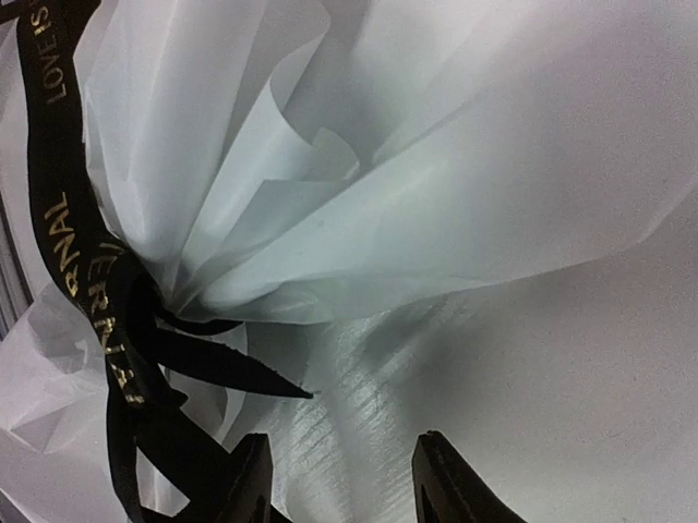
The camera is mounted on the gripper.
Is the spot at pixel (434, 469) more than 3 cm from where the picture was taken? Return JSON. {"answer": true}
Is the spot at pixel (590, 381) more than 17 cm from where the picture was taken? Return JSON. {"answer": false}
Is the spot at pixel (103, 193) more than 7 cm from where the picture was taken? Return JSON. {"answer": true}
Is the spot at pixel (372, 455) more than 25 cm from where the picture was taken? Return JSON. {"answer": false}
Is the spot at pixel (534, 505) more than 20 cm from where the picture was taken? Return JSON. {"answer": false}
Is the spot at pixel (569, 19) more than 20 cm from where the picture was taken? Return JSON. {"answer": false}
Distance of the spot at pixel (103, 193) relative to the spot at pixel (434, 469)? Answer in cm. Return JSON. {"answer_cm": 11.6}
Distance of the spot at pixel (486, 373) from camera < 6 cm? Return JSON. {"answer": false}
